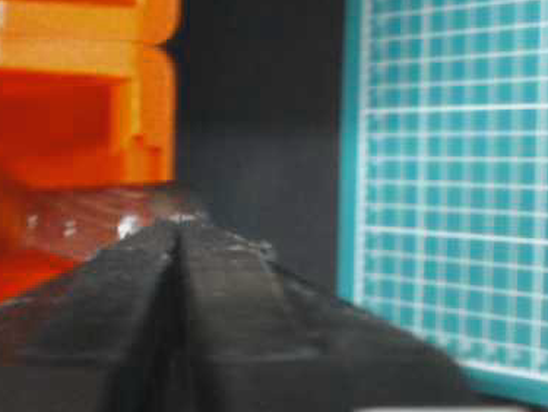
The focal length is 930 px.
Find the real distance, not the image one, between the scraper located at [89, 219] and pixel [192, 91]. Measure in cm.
That's roughly 23.9 cm.
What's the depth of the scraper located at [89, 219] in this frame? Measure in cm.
Its depth is about 24.5 cm.
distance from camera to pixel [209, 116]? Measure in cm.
I'd estimate 46.7 cm.
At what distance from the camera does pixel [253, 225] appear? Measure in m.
0.447 m, roughly.
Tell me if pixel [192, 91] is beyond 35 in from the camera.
No
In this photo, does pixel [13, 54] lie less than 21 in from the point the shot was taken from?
Yes
